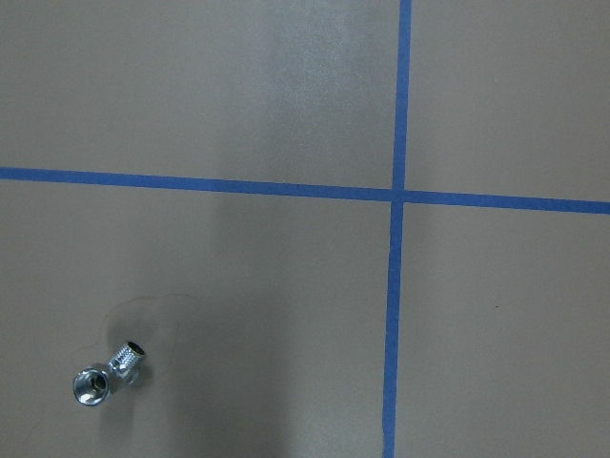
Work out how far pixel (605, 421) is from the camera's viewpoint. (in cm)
33.8
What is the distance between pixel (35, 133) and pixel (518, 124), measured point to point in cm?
40.2
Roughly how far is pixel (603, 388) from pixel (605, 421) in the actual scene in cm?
2.4
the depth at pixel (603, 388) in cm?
34.1
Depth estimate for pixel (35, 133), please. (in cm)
36.5
